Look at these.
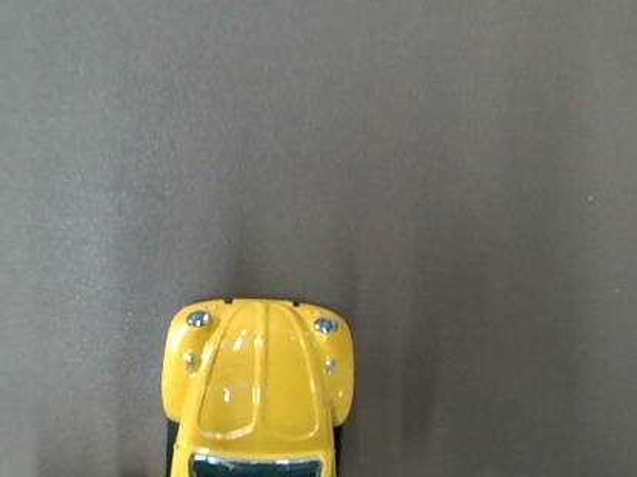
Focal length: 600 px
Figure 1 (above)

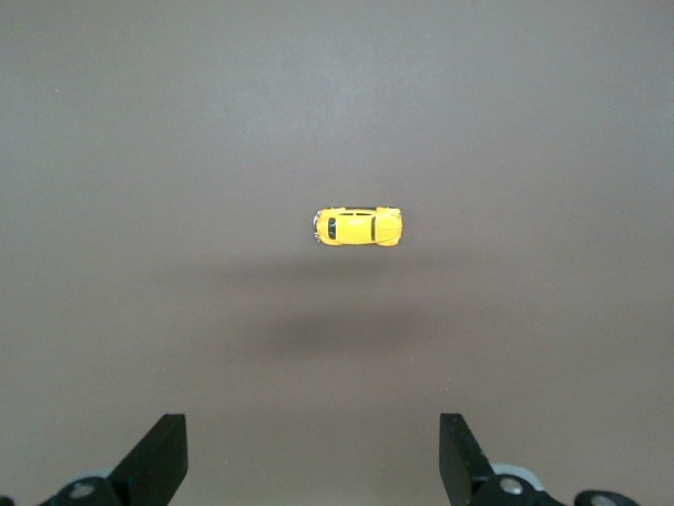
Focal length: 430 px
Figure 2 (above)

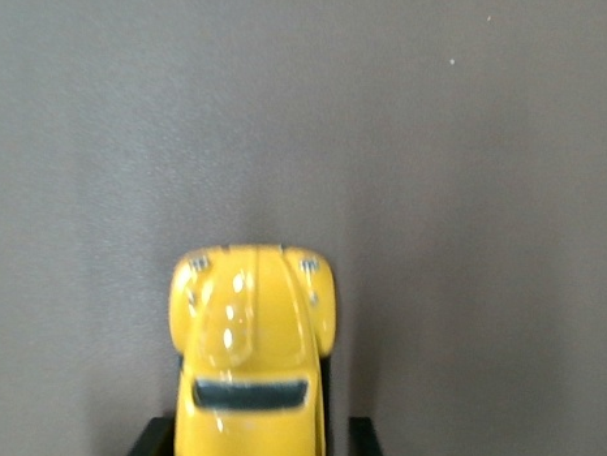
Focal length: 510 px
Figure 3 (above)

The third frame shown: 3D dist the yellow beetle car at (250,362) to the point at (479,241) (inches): 3
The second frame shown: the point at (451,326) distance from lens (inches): 23
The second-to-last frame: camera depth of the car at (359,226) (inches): 20
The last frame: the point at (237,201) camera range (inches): 6
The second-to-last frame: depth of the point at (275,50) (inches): 20
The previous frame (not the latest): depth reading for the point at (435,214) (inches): 22
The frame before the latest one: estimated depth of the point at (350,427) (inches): 24
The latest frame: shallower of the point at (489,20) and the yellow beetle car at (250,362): yellow beetle car at (250,362)
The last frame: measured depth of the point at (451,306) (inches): 6
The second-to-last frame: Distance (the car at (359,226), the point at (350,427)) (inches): 12
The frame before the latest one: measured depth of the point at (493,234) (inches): 22
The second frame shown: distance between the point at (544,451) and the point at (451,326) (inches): 10
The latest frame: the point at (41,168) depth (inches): 6
